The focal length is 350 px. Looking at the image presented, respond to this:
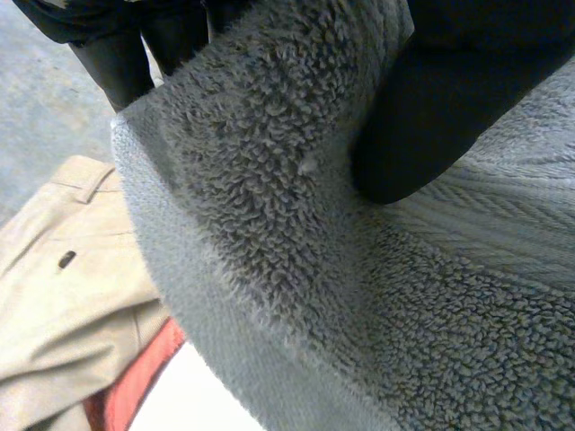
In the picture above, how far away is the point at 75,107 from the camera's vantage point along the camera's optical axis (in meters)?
0.52

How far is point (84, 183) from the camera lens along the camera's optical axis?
363 mm

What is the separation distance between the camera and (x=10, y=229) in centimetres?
34.7

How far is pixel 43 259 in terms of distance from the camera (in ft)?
0.99

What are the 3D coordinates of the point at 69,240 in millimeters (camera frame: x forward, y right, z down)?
(311, -194, 19)

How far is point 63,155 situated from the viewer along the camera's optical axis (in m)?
0.53

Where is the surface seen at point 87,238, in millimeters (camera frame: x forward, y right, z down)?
(303, -174, 17)

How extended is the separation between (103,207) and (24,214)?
0.302 feet

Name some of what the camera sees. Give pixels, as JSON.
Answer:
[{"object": "red cloth", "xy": [139, 387]}]

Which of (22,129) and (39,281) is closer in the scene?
(39,281)

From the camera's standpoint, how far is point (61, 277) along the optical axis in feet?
0.91

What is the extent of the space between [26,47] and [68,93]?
71mm

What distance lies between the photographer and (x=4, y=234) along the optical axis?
0.35 metres

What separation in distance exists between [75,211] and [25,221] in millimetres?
52

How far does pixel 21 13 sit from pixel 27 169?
8.20 inches

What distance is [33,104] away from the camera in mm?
498
